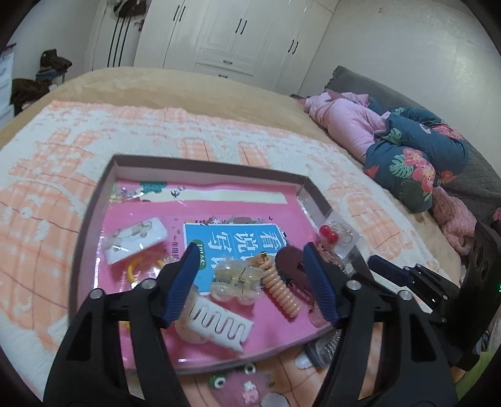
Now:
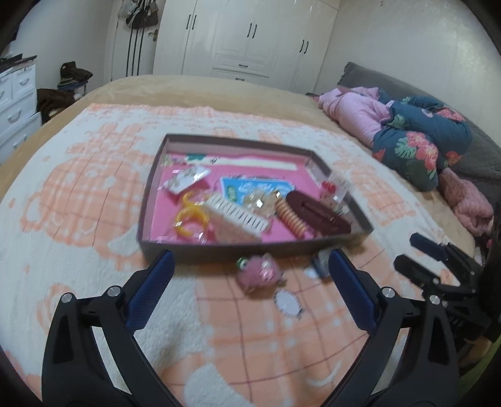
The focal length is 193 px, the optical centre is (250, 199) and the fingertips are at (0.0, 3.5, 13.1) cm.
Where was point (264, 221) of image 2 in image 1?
[245, 325]
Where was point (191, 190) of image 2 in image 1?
[139, 255]
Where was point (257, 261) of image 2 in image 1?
[238, 380]
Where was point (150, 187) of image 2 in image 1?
[83, 246]
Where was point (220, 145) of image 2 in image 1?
[186, 170]
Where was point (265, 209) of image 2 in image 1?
[246, 289]
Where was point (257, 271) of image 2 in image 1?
[239, 395]
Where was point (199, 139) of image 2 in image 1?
[157, 163]
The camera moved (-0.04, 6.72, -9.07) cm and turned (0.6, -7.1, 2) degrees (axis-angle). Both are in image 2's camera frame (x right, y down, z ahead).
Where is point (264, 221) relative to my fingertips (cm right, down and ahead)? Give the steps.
In image 1: (245, 325)
Lens distortion: too large to triangulate
Depth by eye ≈ 20.7 cm
Right of the camera = (x − centre x) × depth ÷ focal length = (264 − 250) × 20.7 ÷ 193 = 1.5 cm
Down from the camera = (y − centre y) × depth ÷ focal length = (221 − 199) × 20.7 ÷ 193 = 2.4 cm
Offset = (right, down, depth) − fingertips = (1.5, 2.4, 20.7) − (0.0, 3.5, 13.1) = (1.5, -1.1, 7.6) cm
Would closing now pinch that exact spot? no
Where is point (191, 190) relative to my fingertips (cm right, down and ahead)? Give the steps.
In image 1: (139, 255)
Lens distortion: too large to triangulate
Depth by eye ≈ 25.0 cm
Right of the camera ≈ -7.9 cm
Down from the camera ≈ -1.2 cm
Offset = (right, down, depth) − fingertips = (-7.9, -1.2, 25.0) − (0.0, 3.5, 13.1) = (-7.9, -4.7, 11.9) cm
Would closing now pinch that exact spot? no
